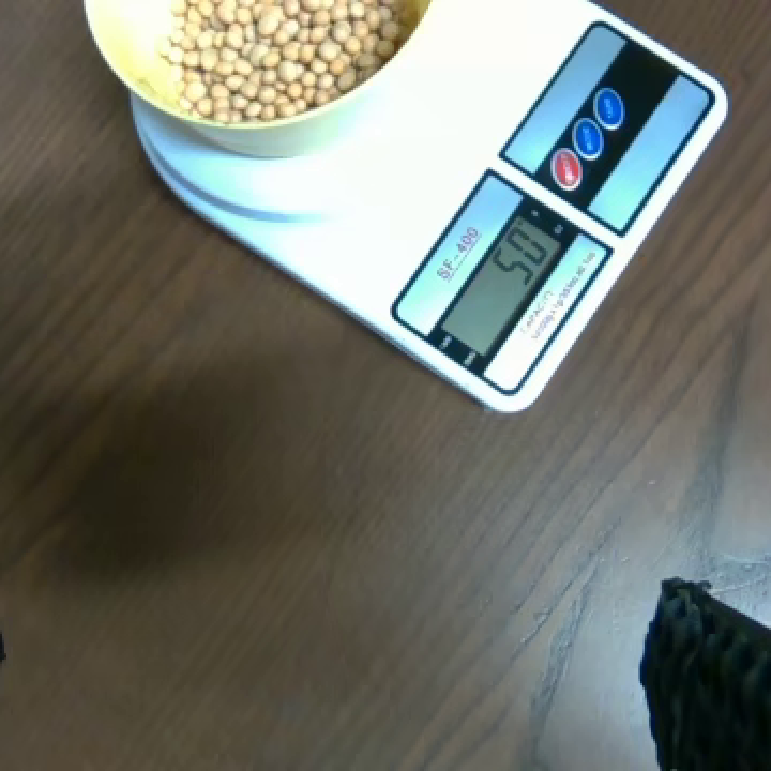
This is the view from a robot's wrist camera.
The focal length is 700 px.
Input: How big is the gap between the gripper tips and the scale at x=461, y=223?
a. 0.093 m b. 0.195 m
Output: b
